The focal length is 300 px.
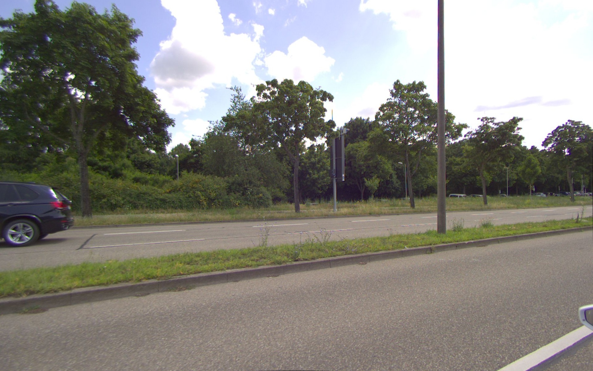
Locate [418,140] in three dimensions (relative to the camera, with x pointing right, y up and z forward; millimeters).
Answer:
(10709, 4088, 27194)

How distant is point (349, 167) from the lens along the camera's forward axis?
59951 mm

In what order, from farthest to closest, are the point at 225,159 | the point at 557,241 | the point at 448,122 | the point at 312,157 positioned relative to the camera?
the point at 312,157
the point at 225,159
the point at 448,122
the point at 557,241

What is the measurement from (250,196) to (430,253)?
1972 centimetres

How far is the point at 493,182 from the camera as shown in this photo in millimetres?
73845

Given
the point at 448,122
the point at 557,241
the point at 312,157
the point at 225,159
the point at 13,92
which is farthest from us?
the point at 312,157

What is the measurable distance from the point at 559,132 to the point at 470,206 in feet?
95.3

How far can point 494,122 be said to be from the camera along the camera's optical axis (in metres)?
32.5

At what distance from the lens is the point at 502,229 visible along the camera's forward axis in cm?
947

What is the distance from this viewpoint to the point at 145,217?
15591 millimetres

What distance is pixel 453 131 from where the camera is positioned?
1059 inches

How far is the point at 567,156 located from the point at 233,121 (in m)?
54.8

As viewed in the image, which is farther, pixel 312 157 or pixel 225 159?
pixel 312 157

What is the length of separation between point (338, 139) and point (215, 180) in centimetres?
1044

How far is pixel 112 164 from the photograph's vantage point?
31.9 metres

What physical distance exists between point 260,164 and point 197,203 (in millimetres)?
6916

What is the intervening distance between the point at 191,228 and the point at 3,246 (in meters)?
5.51

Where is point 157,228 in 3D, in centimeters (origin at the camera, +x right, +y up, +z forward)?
(-585, -161, 1256)

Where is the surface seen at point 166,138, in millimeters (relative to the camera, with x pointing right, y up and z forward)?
(-7858, 2778, 17985)

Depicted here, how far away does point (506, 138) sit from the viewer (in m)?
28.7

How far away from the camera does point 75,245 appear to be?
8099 millimetres

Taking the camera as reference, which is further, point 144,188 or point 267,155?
point 267,155
